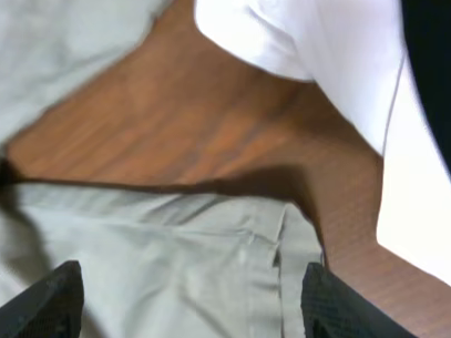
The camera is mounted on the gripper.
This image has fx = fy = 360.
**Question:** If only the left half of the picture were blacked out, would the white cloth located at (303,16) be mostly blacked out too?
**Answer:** No

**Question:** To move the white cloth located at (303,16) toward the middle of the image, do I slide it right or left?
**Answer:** Left

